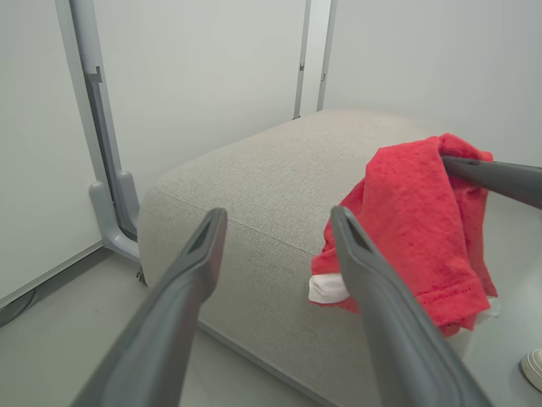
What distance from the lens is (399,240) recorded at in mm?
176

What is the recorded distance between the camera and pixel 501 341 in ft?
1.99

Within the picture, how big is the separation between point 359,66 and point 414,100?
296 mm

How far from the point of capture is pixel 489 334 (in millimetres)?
623

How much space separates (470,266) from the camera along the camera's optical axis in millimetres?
169

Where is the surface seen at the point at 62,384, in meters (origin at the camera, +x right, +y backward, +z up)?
(-0.387, -0.521, -0.337)

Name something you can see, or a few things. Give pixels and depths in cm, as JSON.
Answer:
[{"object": "seat", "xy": [265, 181], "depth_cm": 46.6}]

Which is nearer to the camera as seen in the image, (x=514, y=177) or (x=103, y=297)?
(x=514, y=177)

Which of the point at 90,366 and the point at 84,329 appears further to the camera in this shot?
the point at 84,329

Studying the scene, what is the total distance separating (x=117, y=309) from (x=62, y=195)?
0.954 ft

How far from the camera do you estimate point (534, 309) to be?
2.266 ft

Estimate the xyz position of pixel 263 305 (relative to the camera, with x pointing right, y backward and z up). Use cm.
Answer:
(-1.0, -39.5, -14.4)

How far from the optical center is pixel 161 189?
0.49m

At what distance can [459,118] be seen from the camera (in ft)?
3.66

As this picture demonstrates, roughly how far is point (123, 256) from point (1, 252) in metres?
0.29

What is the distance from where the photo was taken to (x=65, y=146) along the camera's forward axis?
0.61 meters

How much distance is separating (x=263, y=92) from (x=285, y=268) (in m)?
1.00

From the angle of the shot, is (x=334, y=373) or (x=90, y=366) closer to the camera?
(x=334, y=373)
